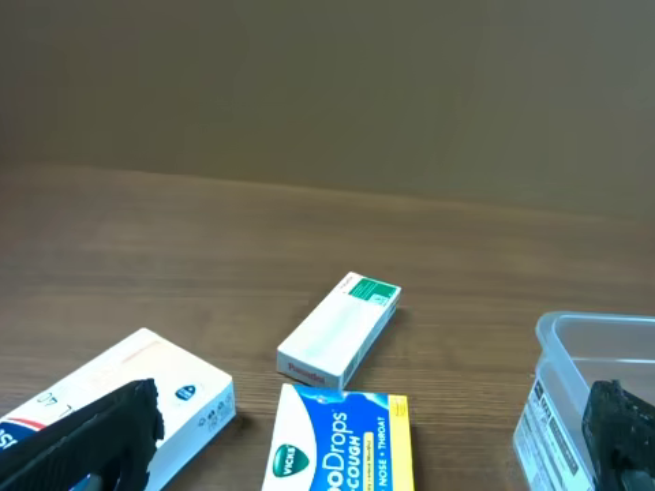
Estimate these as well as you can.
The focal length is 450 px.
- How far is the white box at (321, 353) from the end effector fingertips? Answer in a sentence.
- The straight-line distance between the gripper tips and the white box at (321, 353) is 217 mm.
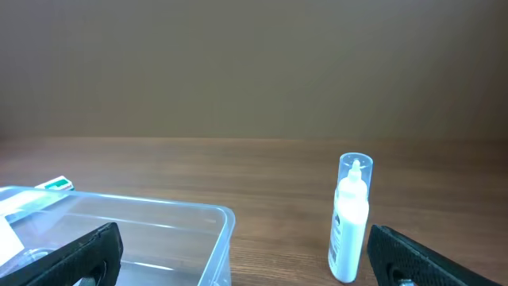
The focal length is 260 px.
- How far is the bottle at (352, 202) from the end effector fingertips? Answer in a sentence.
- The straight-line distance between the gripper tips and the bottle at (352, 202) is 170 mm.
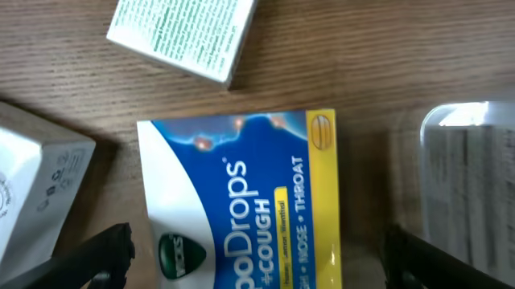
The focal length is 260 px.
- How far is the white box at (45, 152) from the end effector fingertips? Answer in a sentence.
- The straight-line distance between the gripper tips and the white box at (45, 152) is 82 mm.
